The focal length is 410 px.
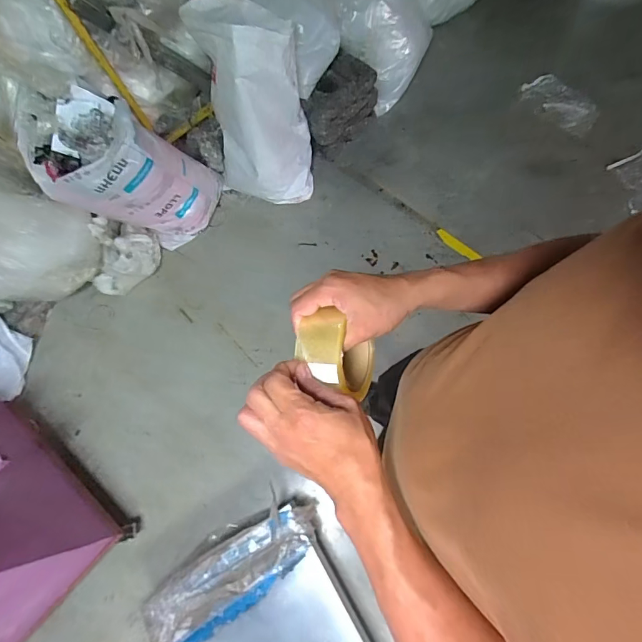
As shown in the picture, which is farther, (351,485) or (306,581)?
(306,581)

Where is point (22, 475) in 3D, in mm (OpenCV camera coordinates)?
(-772, 395, 1164)

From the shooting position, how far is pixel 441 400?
1.150ft

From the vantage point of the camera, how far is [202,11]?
4.317 feet

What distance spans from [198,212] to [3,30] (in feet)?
2.490

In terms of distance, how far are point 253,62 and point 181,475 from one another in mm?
1382

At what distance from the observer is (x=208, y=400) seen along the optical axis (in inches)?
61.99

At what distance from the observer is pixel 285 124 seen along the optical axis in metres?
1.501

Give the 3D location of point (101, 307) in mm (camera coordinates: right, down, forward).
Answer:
(-864, -64, 1701)

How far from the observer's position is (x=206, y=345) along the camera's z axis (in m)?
1.636

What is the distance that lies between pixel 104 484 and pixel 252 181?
121.6cm

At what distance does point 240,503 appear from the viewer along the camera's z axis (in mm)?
1483

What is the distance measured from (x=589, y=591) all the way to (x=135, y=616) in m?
1.504

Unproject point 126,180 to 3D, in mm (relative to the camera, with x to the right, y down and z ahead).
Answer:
(-617, -459, 1334)

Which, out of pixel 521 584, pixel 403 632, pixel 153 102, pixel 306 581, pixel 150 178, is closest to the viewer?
pixel 521 584

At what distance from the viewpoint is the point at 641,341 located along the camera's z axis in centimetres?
20.7

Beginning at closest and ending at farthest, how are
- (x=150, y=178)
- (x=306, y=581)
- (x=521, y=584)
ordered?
(x=521, y=584), (x=306, y=581), (x=150, y=178)

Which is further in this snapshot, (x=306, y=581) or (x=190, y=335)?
(x=190, y=335)

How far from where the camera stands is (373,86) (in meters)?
1.585

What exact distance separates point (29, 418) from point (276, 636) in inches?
45.18

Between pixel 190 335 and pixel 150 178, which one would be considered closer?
pixel 150 178

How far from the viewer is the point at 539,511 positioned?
8.29 inches

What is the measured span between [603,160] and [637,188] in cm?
19.5
